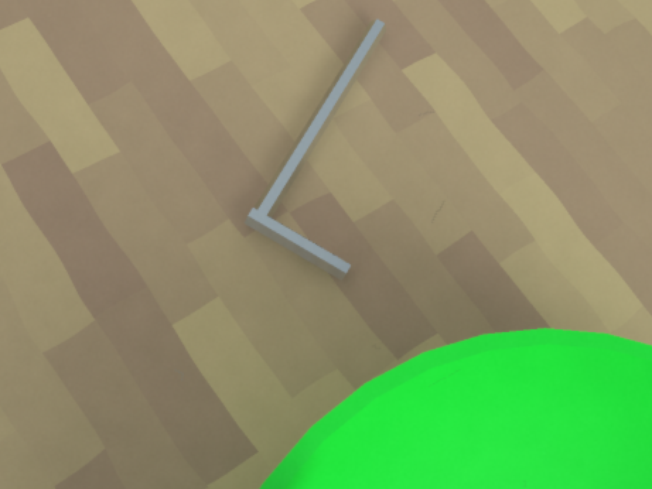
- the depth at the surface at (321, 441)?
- approx. 13.6 cm
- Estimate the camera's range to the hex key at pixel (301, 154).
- approx. 19.2 cm
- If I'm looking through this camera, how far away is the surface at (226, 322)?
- approx. 17.7 cm
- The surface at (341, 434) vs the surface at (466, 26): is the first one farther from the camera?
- no
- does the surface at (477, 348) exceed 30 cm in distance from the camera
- no
